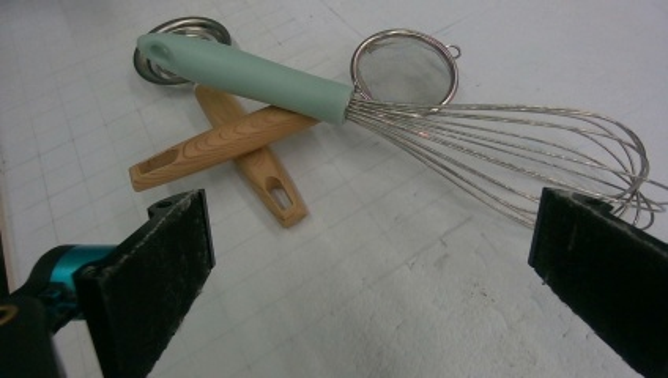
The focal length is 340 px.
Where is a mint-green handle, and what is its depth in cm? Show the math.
Position in the image: (216, 66)
Endpoints: (237, 93), (248, 54)
Size in pixels = sqrt((248 - 237)^2 + (93 - 54)^2) = 41 px
Actual size: about 2.2 cm
Distance = focal length * actual size / size in pixels = 340 * 2.2 / 41 = 18.2 cm
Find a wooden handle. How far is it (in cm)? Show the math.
Position in the image: (270, 123)
Endpoints: (131, 177), (297, 114)
Size in pixels = sqrt((297 - 131)^2 + (177 - 114)^2) = 178 px
Actual size: about 9.5 cm
Distance = focal length * actual size / size in pixels = 340 * 9.5 / 178 = 18.1 cm
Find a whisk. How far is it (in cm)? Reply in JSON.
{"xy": [506, 150], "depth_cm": 21.2}
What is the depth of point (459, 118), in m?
0.23
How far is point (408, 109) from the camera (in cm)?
20.7
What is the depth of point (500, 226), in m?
0.19
